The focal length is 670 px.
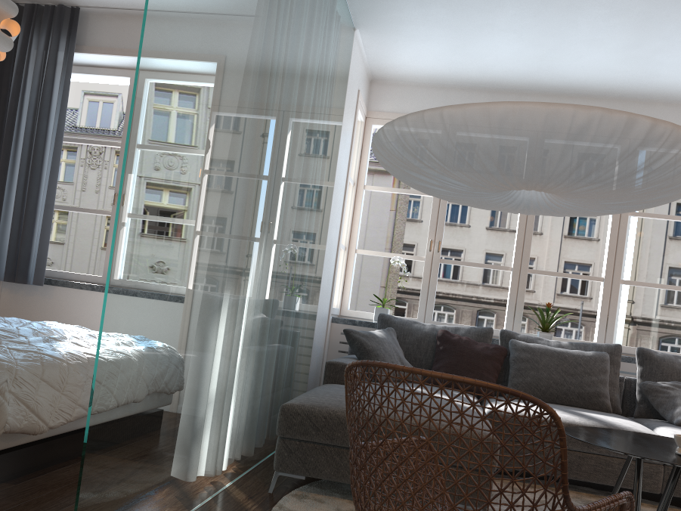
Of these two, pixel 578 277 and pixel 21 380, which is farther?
pixel 578 277

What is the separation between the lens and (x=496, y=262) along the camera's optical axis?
59.5 metres

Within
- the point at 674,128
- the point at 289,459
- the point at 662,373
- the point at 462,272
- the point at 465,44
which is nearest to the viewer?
the point at 674,128

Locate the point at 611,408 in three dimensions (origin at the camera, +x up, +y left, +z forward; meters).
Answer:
(-0.98, -1.72, 4.23)

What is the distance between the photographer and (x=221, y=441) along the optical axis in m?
2.76

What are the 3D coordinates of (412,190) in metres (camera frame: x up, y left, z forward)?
(0.52, -0.58, 5.49)

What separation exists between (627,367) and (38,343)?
3.92m

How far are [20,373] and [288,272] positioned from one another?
5.03 ft

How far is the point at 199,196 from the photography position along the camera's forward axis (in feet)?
7.40

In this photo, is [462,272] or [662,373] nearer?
[662,373]

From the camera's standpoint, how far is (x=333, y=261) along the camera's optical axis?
4.93 metres

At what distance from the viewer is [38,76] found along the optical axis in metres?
4.88

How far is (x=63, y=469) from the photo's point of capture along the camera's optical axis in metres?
2.85

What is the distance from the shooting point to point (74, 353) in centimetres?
279

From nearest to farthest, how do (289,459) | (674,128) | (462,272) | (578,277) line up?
(674,128) → (289,459) → (578,277) → (462,272)

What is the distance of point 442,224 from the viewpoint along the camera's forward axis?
5.41 metres

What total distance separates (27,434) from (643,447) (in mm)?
2357

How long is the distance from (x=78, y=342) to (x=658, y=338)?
53560 mm

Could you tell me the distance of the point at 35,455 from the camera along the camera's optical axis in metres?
2.73

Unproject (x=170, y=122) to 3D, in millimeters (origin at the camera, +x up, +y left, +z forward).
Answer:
(387, 499, 1982)

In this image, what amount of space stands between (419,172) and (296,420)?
47.6 inches

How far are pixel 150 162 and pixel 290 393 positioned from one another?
2388 millimetres

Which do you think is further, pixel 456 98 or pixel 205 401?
pixel 456 98
